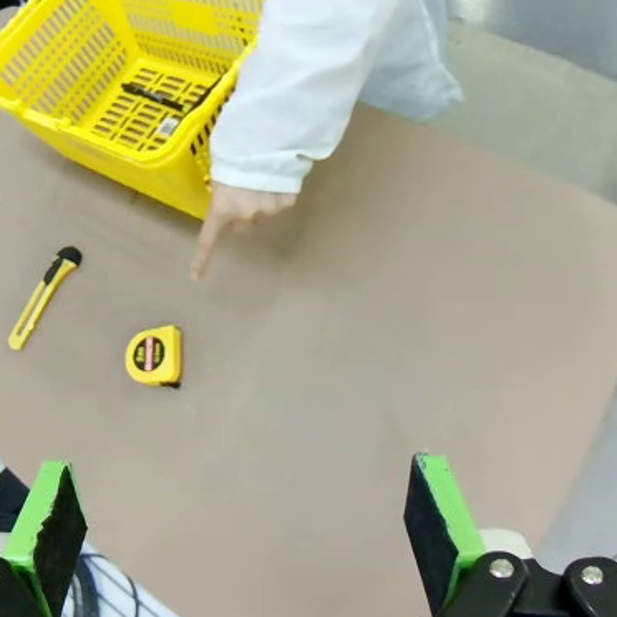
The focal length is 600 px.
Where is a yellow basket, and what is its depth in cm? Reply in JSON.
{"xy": [133, 35], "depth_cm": 80.1}
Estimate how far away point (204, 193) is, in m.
0.623
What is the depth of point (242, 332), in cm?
63.1
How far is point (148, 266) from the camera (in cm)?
69.6
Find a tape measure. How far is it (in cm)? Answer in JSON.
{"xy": [155, 350], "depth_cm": 62.5}
